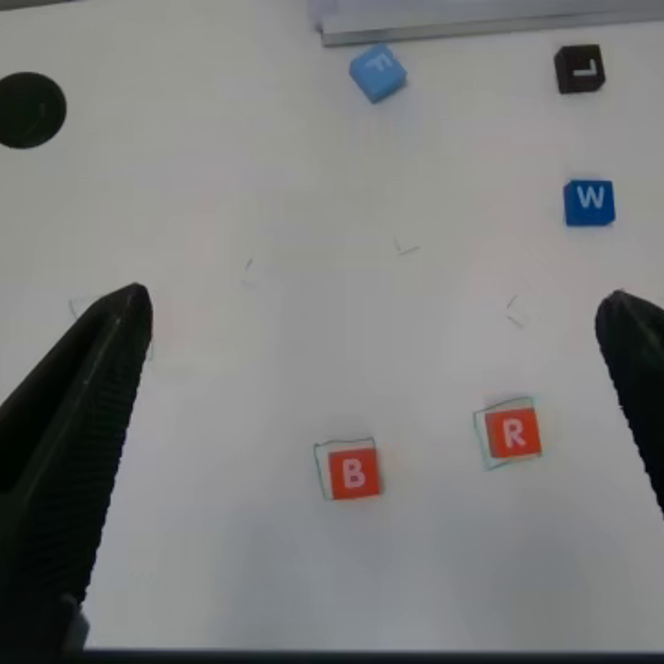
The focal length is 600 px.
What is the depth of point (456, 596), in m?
0.382
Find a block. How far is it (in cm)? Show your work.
Pixel: (377, 71)
Edges: (364, 54), (392, 92)
Size in the image = sqrt((392 - 364)**2 + (92 - 54)**2) = 47 px
Real size ~ 3.4 cm
Distance = focal length * real size / size in the image = 600 * 3.4 / 47 = 43.4 cm
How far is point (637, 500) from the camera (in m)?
0.398
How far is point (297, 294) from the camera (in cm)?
40.9
